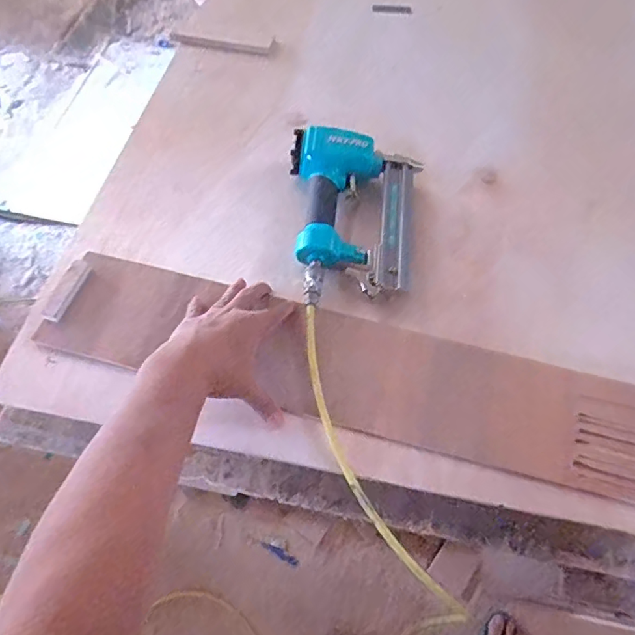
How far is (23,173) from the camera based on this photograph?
1.642 m

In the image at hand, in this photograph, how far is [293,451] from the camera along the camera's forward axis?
52.3cm

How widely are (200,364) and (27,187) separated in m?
1.506

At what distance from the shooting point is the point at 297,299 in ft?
1.946

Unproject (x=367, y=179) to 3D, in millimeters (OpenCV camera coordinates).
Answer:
(63, -176, 649)

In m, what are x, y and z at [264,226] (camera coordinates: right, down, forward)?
(-0.067, -0.116, 0.650)

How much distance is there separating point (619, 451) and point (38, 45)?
84.80 inches

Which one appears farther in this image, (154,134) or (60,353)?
(154,134)

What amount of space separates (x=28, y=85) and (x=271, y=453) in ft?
6.067

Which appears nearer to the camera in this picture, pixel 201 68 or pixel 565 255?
pixel 565 255

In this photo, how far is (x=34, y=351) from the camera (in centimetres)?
55.6

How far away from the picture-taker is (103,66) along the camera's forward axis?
184.0 cm

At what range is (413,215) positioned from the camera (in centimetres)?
64.4

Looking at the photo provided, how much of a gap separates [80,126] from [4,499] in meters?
1.204

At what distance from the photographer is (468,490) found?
51.6 centimetres

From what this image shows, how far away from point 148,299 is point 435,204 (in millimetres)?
378

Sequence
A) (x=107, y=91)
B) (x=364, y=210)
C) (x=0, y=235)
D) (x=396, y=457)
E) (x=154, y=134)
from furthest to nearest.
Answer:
(x=107, y=91)
(x=0, y=235)
(x=154, y=134)
(x=364, y=210)
(x=396, y=457)

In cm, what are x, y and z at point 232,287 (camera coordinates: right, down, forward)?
(-9.7, -3.5, 58.6)

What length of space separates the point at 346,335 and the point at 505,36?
589 mm

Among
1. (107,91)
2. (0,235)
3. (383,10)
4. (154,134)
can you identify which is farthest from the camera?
(107,91)

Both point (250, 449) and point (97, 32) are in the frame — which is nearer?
point (250, 449)

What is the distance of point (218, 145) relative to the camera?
70.5 centimetres

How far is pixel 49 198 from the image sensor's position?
1.616m
